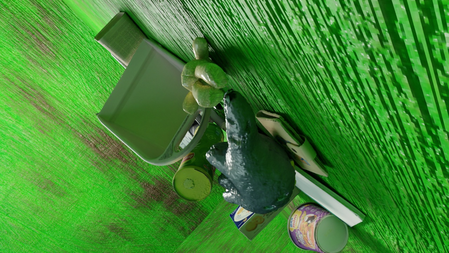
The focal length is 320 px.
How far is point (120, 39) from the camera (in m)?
0.729
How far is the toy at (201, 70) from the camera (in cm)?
43.1
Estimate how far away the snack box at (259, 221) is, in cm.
87.5
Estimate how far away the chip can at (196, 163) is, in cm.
66.1
